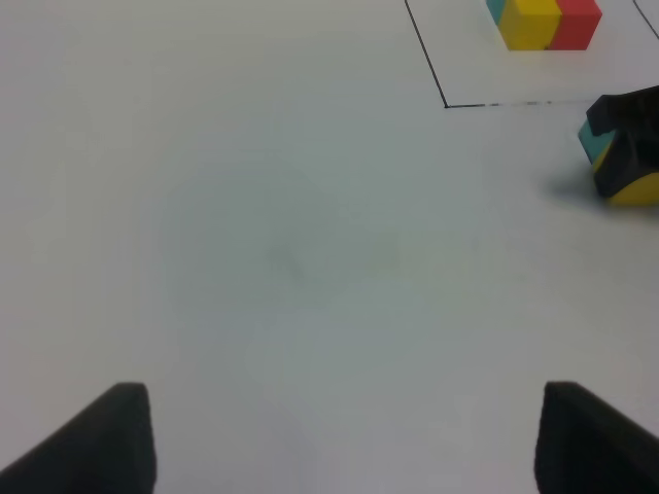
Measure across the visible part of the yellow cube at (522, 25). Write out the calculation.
Physical span ≈ 5.3 cm
Edges: (498, 25), (558, 25)
Span in pixels = 558 - 498 = 60 px
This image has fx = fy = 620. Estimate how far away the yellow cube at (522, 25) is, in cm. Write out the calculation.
Depth = focal length × physical span / span in pixels = 620 × 5.3 / 60 = 54.8 cm
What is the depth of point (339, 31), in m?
0.57
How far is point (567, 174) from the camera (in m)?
0.48
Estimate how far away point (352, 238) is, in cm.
43.4
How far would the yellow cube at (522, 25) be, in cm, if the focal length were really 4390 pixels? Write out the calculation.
Depth = focal length × physical span / span in pixels = 4390 × 5.3 / 60 = 387.8 cm
